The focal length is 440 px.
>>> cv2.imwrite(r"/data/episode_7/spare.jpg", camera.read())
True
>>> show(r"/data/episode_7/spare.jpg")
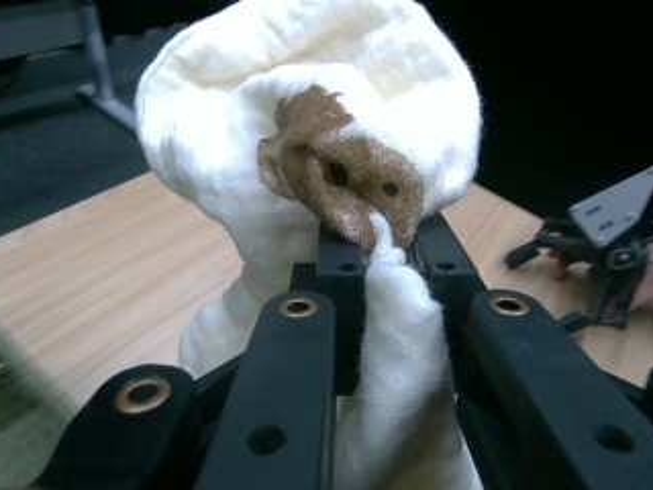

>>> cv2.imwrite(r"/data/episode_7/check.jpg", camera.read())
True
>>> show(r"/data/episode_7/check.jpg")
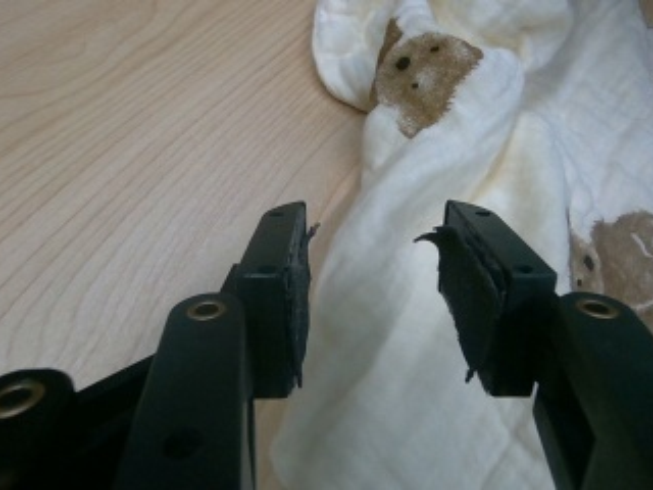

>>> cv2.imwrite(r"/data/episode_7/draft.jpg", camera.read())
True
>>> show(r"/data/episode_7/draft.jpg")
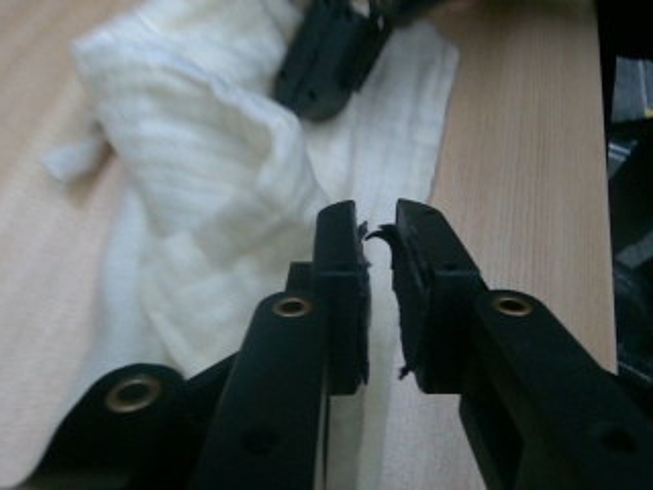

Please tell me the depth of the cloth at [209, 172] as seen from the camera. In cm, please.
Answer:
12.6
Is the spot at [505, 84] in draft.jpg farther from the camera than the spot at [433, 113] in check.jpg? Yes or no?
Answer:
yes
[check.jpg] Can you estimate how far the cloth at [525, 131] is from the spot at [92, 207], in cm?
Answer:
15.7
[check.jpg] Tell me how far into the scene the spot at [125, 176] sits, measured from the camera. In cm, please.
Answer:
15.5
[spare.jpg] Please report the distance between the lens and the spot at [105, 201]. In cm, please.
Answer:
50.4
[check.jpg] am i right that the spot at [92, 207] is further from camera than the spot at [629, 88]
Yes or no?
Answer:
no
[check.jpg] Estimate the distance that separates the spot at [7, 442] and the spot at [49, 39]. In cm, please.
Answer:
17.6
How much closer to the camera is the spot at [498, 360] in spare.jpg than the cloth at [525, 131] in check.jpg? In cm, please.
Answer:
10.2
